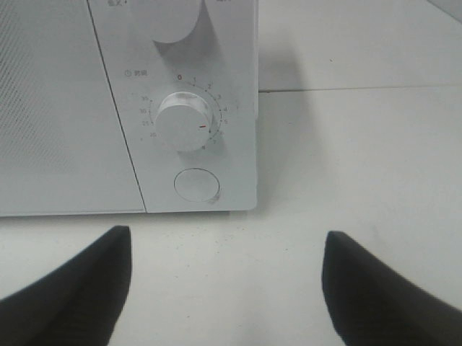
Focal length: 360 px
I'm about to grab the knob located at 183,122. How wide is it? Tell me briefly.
The width of the knob located at 183,122 is 34 mm.
